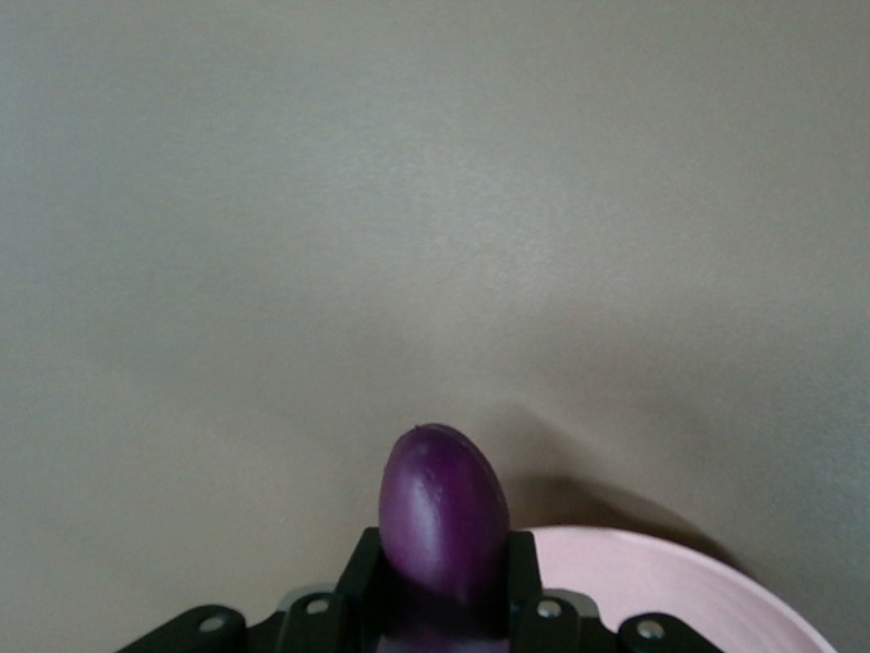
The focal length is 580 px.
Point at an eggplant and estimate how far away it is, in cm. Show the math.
Position in the image: (443, 512)
Opposite edges: (393, 570), (505, 574)
Size in pixels = √((505 - 393)² + (574 - 570)²) = 112 px
Physical size ≈ 2.7 cm
Depth = focal length · physical size / size in pixels = 580 · 2.7 / 112 = 14.0 cm
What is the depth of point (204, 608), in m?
0.112
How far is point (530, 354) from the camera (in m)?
0.214
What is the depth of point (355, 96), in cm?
22.0
